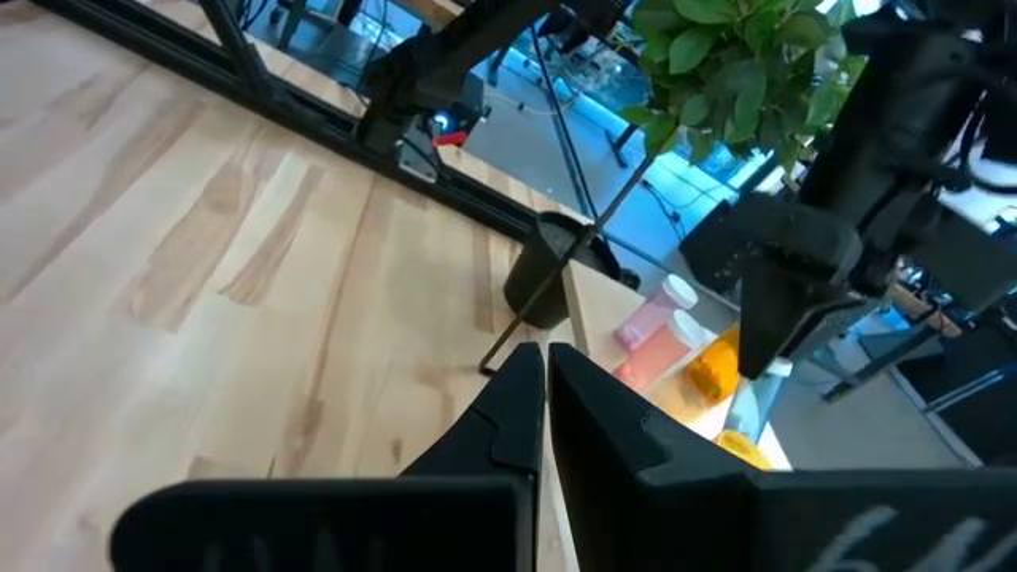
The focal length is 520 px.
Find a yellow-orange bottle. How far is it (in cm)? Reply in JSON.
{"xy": [711, 371], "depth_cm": 39.5}
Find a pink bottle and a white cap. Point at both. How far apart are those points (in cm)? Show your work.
Pink bottle: pixel (676, 296), depth ≈ 34.9 cm
White cap: pixel (690, 334), depth ≈ 31.5 cm
Difference across the image ≈ 2.3 cm
Depth difference = 34.9 - 31.5 = 3.4 cm
Straight-line distance = √(difference across the image² + depth difference²) = √(2.3² + 3.4²) = 4.1 cm
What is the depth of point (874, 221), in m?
0.271
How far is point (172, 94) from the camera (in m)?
0.532
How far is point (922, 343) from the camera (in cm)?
317.0
